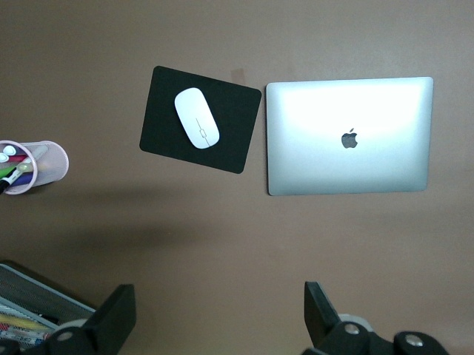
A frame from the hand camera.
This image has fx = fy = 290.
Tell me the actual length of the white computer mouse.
Around 10.8 cm
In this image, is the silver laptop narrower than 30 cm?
Yes
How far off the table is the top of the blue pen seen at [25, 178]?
Around 9.0 cm
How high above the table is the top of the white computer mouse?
Around 2.4 cm
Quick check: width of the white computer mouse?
Around 5.5 cm
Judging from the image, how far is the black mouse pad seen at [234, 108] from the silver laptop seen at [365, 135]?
Around 24.9 cm
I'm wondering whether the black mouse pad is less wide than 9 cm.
No
